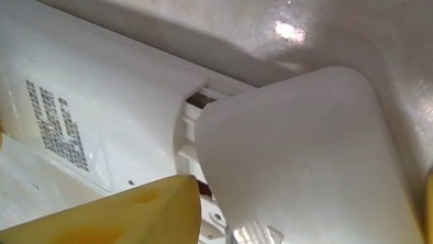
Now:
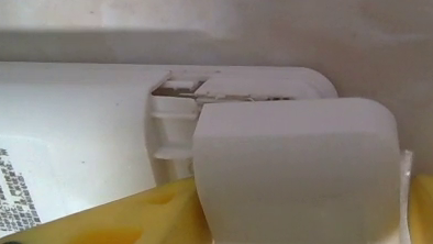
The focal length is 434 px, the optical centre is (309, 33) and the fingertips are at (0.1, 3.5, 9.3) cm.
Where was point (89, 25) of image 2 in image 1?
[149, 11]
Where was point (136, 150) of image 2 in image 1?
[165, 140]
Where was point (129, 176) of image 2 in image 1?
[156, 156]
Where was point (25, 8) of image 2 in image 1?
out of view
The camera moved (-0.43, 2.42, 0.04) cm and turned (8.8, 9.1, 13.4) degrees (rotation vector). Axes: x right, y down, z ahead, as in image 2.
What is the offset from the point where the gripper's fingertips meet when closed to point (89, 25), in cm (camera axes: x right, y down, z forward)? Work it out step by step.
In image 1: (149, 11)
Lens distortion: small
Corrected for the turn = (149, 11) rotated by (-8.8, -9.1, -13.4) degrees = (71, 128)
Shift in y = 128 − 25 = 103 px
Pixels from centre = 128 − 33 = 95 px
Depth = (focal length × move down − pixels from centre × move ahead) / shift = (434 × 2.42 − 95 × 0.04) / 103 = (1050.28 − 3.8) / 103 = 1046.48 / 103 = 10.2 cm
Right of the camera = (x − centre x) × depth / focal length = (89 − 309) × 10.2 / 434 = -5.2 cm
Down from the camera = (y − centre y) × depth / focal length = (25 − 33) × 10.2 / 434 = -0.2 cm
From the fingertips = (right, down, depth) − fingertips = (-5.2, -0.2, 10.2) − (0.1, 3.5, 9.3) = (-5.3, -3.7, 0.9) cm
Between the fingers? no
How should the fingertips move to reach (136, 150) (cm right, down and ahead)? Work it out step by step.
In image 1: (165, 140)
Lens distortion: small
Corrected for the turn = (165, 140) rotated by (-8.8, -9.1, -13.4) degrees = (114, 268)
Shift in y = 268 − 150 = 118 px
Pixels from centre = 268 − 33 = 235 px
Depth = (focal length × move down − pixels from centre × move ahead) / shift = (434 × 2.42 − 235 × 0.04) / 118 = (1050.28 − 9.4) / 118 = 1040.88 / 118 = 8.8 cm
Right of the camera = (x − centre x) × depth / focal length = (136 − 309) × 8.8 / 434 = -3.5 cm
Down from the camera = (y − centre y) × depth / focal length = (150 − 33) × 8.8 / 434 = 2.4 cm
From the fingertips = (right, down, depth) − fingertips = (-3.5, 2.4, 8.8) − (0.1, 3.5, 9.3) = (-3.6, -1.1, -0.5) cm
Between the fingers? maybe
